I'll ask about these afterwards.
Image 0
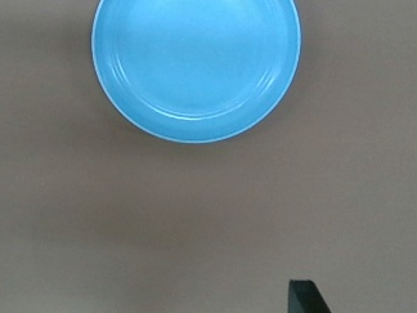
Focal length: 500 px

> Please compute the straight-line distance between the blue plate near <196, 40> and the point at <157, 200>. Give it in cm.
Around 18.3 centimeters
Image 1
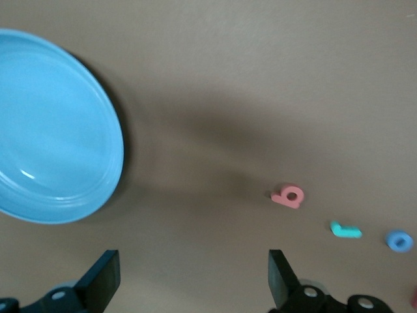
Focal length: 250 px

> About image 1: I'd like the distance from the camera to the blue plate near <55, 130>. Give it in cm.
Around 27.0 centimeters
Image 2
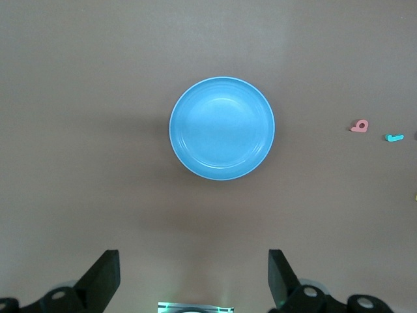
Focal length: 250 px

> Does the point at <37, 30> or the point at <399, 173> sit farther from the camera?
The point at <399, 173>
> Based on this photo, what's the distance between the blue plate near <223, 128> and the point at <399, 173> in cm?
Around 39.7 centimeters
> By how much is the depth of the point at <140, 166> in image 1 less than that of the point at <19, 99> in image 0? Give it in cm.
21.1 centimeters
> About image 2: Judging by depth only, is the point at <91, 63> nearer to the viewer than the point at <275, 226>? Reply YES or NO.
YES
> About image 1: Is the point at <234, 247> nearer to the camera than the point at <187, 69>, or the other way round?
The point at <187, 69>
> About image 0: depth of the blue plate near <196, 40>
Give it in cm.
Around 48.1 centimeters
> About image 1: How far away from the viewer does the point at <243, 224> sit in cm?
Around 30.0 centimeters
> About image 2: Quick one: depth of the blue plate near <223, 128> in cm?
Around 49.1 centimeters
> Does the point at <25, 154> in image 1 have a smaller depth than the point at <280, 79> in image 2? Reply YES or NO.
YES
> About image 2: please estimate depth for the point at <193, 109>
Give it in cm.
Around 47.7 centimeters
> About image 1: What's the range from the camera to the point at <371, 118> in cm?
Around 25.1 centimeters
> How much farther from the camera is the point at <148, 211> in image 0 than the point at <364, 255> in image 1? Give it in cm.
25.7 centimeters
